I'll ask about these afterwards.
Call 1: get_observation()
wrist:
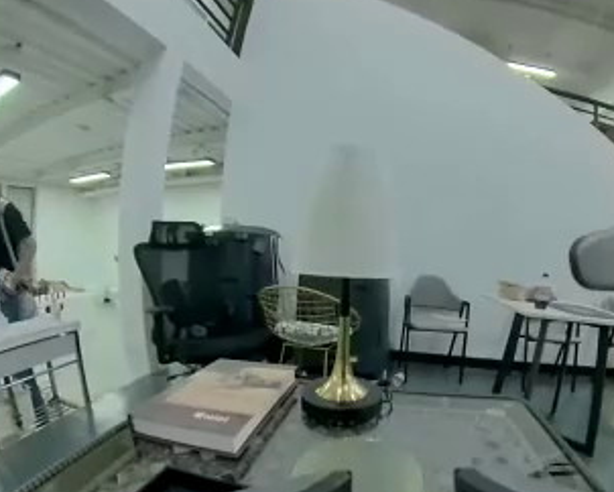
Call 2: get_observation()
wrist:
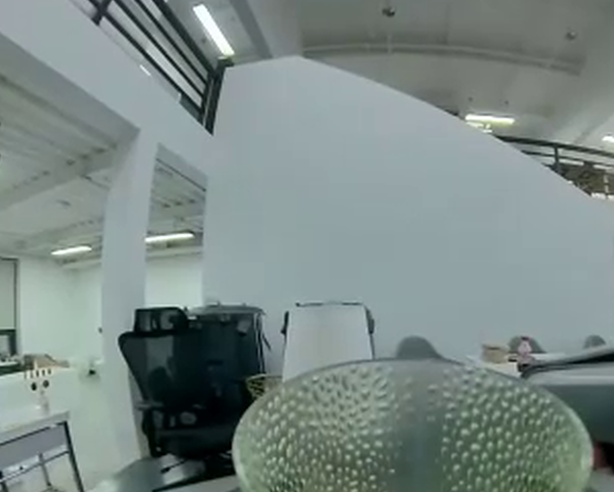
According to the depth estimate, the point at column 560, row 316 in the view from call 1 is 0.91m from the camera.
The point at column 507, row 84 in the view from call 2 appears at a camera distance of 5.62m.
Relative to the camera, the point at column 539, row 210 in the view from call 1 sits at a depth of 2.20m.
